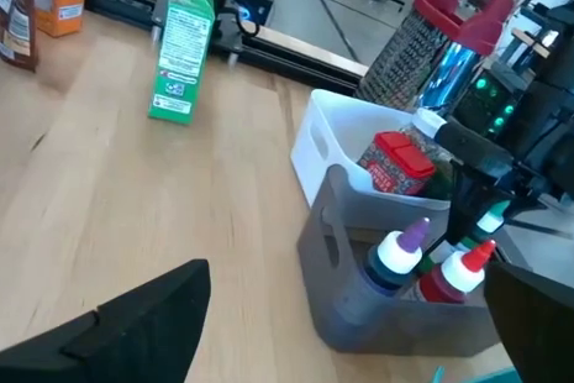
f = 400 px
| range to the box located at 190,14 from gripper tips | 13 in. |
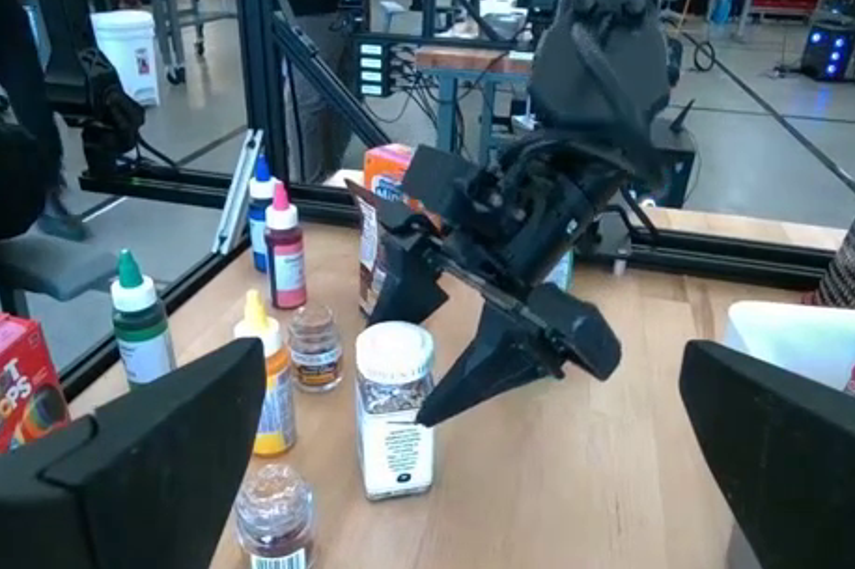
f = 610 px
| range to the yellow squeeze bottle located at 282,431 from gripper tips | 13 in. |
